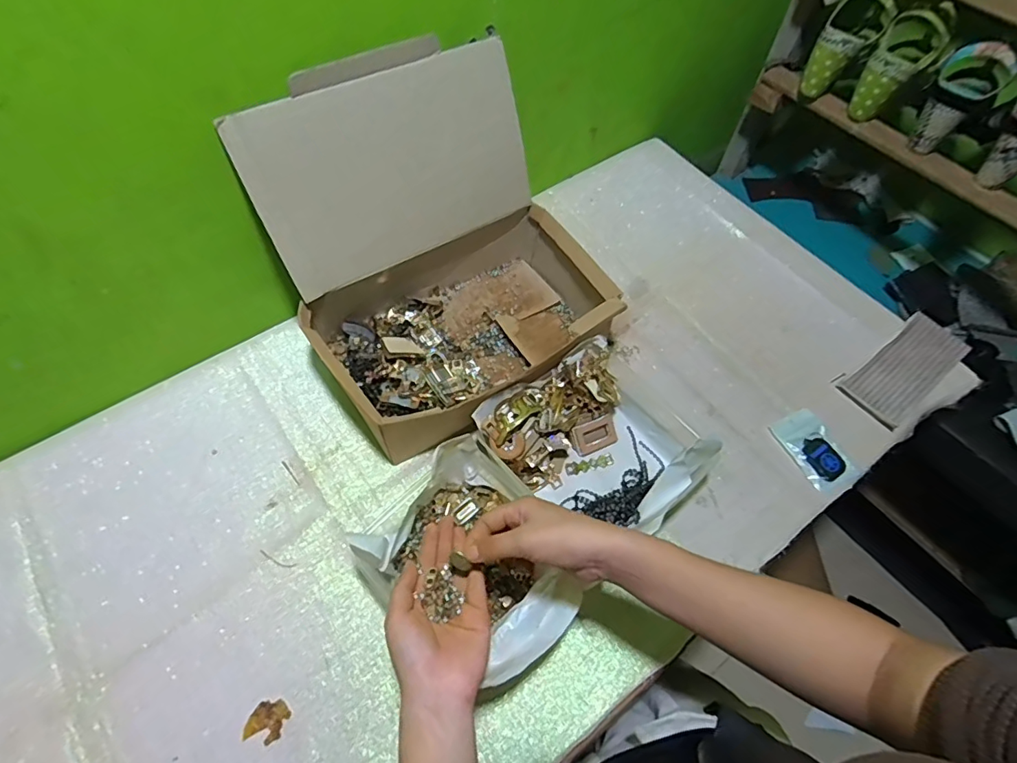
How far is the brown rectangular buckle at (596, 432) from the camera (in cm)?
62.3
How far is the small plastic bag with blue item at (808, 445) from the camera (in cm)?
63.9
